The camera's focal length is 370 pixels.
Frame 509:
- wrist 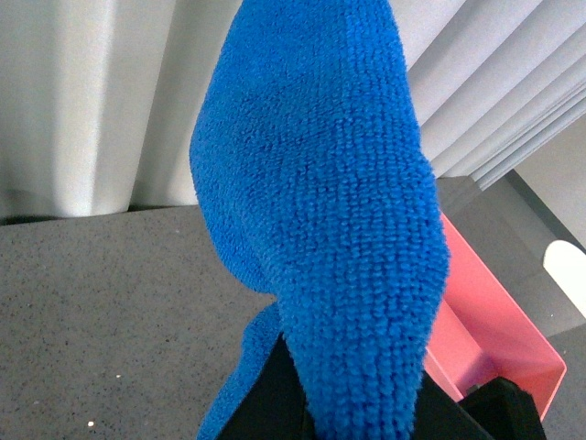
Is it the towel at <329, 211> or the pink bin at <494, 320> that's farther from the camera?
The pink bin
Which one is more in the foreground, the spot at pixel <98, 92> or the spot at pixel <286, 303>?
The spot at pixel <286, 303>
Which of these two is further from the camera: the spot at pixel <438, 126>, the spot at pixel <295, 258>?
The spot at pixel <438, 126>
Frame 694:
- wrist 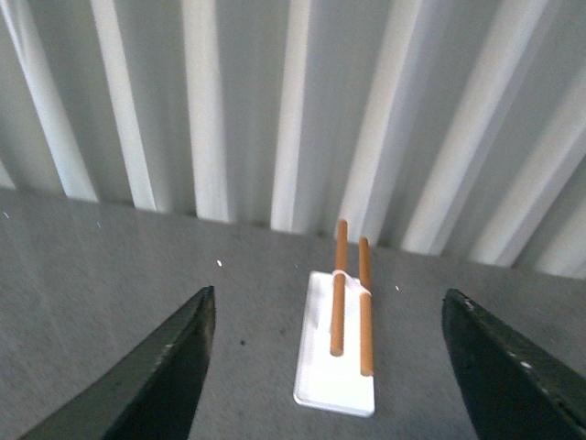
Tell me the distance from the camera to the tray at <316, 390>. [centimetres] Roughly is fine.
44 cm
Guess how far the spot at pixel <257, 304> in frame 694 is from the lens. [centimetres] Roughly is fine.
56 cm
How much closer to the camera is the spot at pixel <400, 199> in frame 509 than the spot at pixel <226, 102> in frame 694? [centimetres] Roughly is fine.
52 cm
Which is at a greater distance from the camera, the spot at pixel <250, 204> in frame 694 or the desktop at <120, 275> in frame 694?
The spot at pixel <250, 204> in frame 694
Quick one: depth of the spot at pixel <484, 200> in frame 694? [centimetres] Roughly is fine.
65 cm
